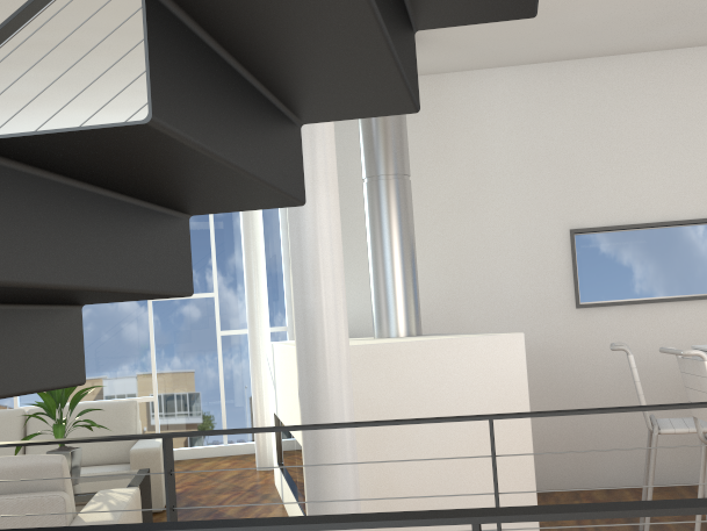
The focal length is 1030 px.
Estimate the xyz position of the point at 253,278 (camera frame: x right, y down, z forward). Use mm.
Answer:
(-662, 85, 6826)

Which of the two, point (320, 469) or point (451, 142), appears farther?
point (451, 142)

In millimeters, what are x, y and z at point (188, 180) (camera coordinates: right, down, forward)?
(-263, -135, 1643)

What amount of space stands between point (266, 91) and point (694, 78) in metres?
4.00

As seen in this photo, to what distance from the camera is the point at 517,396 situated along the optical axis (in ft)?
11.6

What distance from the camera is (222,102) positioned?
150 cm

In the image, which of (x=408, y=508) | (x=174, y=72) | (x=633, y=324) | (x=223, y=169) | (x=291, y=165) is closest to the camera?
(x=174, y=72)

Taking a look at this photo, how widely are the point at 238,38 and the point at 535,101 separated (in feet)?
13.4

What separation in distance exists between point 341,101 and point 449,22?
0.30 m

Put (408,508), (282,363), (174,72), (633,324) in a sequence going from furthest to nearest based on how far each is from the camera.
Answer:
(633,324) > (282,363) > (408,508) > (174,72)

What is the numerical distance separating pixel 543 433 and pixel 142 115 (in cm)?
344

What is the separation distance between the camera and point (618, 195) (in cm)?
527

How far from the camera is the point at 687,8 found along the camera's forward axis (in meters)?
4.55

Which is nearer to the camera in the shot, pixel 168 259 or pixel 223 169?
pixel 223 169

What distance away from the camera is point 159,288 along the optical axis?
1909 mm

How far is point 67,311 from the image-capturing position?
6.83 feet

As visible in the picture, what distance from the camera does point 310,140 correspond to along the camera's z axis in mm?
2784

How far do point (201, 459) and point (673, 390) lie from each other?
3.74 meters

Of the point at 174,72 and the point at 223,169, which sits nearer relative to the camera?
the point at 174,72

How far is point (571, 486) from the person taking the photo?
17.2 feet

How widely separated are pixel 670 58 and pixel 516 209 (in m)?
1.09

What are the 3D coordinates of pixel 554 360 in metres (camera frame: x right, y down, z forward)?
(1.03, 0.49, 5.28)

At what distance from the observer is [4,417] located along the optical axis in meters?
5.89
